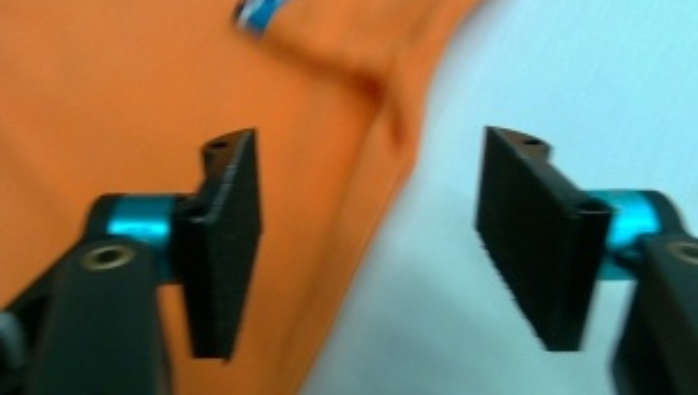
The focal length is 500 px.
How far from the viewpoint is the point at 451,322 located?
0.420 ft

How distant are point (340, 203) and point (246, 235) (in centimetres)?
5.3

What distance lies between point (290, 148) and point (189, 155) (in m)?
0.032

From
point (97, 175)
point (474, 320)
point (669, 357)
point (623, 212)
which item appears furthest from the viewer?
point (97, 175)

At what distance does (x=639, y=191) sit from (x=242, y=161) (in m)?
0.072

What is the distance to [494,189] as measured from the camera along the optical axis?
0.350 feet

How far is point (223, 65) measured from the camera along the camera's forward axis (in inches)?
7.17

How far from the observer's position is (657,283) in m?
0.071

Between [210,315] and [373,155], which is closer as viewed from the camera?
[210,315]

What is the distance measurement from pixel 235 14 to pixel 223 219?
0.456ft

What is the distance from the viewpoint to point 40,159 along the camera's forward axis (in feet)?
0.494

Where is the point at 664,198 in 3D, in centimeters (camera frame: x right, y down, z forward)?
(5.5, 0.0, 8.8)

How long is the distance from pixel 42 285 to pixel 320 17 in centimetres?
14.9

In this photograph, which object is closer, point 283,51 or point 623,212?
point 623,212

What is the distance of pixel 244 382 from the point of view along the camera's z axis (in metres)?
0.121

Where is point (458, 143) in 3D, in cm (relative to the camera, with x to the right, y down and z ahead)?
(3.4, -1.7, 15.7)

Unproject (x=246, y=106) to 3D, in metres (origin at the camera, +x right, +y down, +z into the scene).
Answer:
(-0.036, -0.031, 0.172)

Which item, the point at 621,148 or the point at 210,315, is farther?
the point at 621,148

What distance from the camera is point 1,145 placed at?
0.153m

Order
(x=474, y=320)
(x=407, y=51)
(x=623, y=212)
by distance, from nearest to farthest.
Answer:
(x=623, y=212) < (x=474, y=320) < (x=407, y=51)

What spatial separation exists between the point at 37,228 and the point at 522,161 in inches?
4.90

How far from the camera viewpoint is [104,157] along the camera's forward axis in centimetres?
15.6

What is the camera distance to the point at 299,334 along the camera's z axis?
0.132 metres
